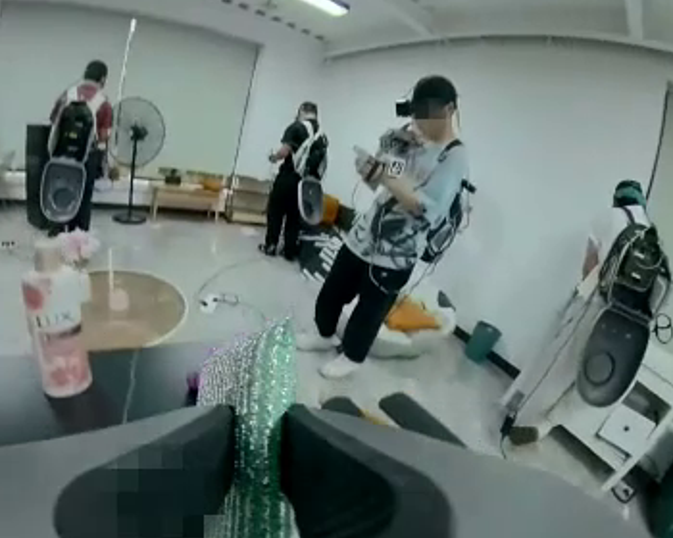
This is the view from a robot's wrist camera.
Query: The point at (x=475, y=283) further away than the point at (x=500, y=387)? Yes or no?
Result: Yes
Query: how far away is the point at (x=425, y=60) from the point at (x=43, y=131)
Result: About 3.98 m
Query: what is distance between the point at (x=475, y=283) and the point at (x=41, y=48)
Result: About 5.34 m
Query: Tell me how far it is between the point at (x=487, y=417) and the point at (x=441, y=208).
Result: About 1.43 m
